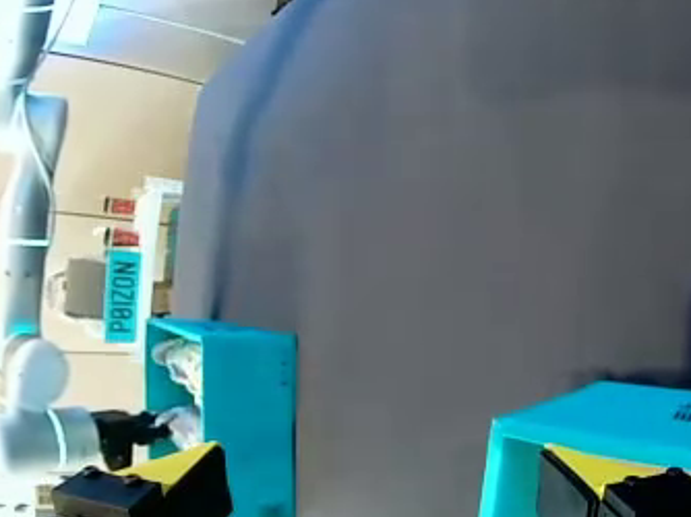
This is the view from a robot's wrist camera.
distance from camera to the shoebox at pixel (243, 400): 54.0 cm
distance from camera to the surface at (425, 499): 38.8 cm
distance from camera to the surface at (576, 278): 30.0 cm
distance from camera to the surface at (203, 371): 50.8 cm
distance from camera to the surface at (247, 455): 53.4 cm
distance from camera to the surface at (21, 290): 58.3 cm
